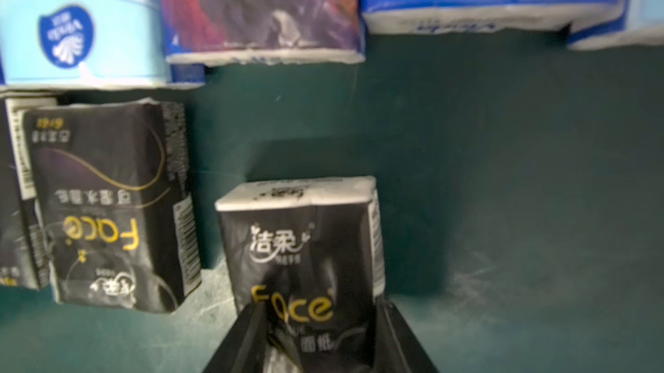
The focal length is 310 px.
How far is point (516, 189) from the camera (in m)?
0.094
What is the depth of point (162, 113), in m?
0.094
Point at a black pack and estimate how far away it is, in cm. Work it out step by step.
Position in the image: (108, 152)
Edges: (102, 105), (123, 307)
Apparent size = √((123 - 102)² + (307 - 105)²) = 203 px
Actual size ≈ 6.1 cm
Distance = focal length × actual size / apparent size = 310 × 6.1 / 203 = 9.3 cm
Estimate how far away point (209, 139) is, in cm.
10.9
